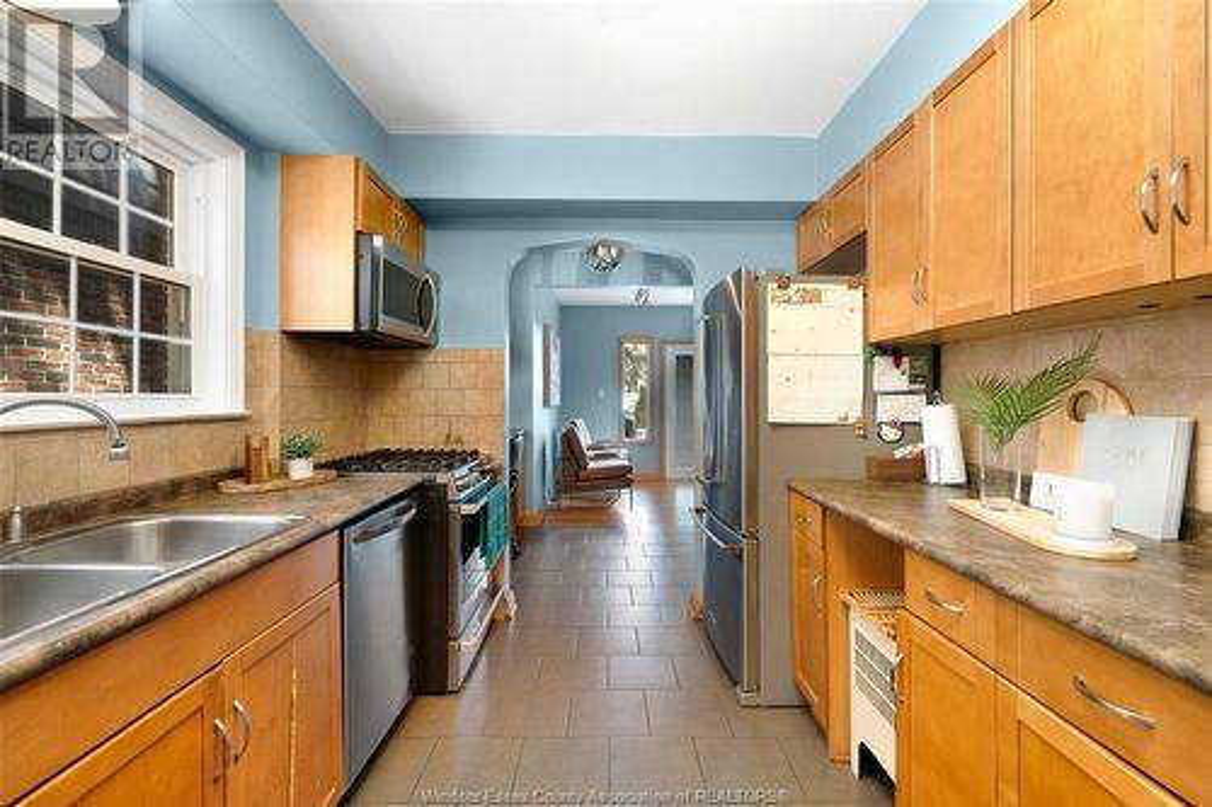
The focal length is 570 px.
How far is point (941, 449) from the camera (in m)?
2.021
